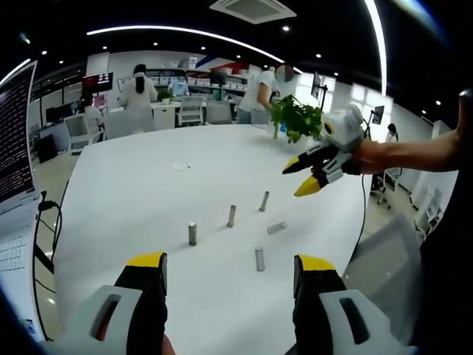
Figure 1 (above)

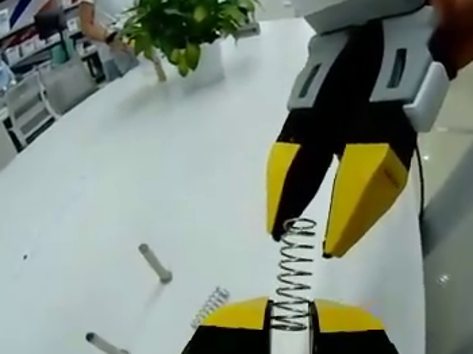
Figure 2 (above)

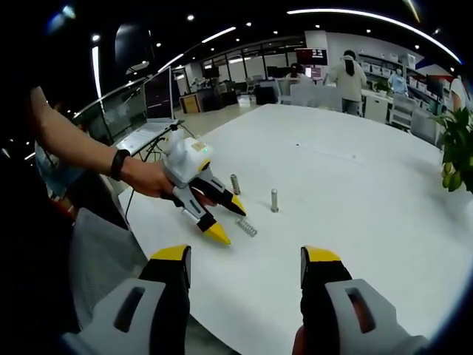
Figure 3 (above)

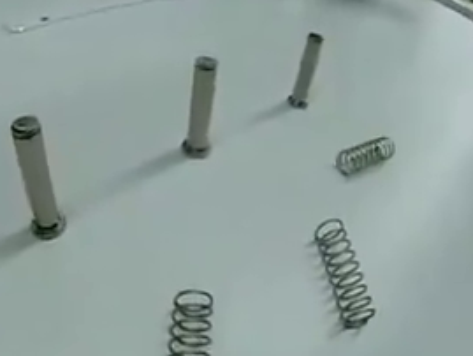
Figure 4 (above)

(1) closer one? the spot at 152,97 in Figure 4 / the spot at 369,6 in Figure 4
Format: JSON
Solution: {"result": "spot at 152,97 in Figure 4"}
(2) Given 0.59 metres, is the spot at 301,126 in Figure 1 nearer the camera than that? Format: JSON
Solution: {"result": false}
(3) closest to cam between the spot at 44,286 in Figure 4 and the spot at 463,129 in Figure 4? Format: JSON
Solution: {"result": "spot at 44,286 in Figure 4"}
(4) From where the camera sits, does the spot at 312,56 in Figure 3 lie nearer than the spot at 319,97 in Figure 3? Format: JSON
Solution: {"result": false}
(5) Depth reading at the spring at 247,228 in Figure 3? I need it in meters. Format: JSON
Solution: {"result_m": 0.307}
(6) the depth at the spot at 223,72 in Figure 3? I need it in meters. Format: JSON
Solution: {"result_m": 5.012}
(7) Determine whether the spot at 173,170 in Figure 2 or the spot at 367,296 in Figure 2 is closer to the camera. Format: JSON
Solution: {"result": "spot at 367,296 in Figure 2"}
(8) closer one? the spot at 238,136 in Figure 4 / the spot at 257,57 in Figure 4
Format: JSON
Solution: {"result": "spot at 238,136 in Figure 4"}
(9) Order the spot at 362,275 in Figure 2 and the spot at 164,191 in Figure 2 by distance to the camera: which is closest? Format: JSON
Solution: {"result": "spot at 362,275 in Figure 2"}
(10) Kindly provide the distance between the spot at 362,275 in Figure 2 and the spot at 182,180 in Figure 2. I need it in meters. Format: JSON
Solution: {"result_m": 0.305}
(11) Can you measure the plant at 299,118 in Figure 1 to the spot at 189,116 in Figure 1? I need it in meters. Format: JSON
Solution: {"result_m": 2.584}
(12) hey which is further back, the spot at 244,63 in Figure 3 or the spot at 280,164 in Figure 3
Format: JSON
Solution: {"result": "spot at 244,63 in Figure 3"}
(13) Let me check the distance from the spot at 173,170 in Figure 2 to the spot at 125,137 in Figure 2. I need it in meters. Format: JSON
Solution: {"result_m": 0.252}
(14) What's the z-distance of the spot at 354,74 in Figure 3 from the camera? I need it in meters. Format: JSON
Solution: {"result_m": 1.407}
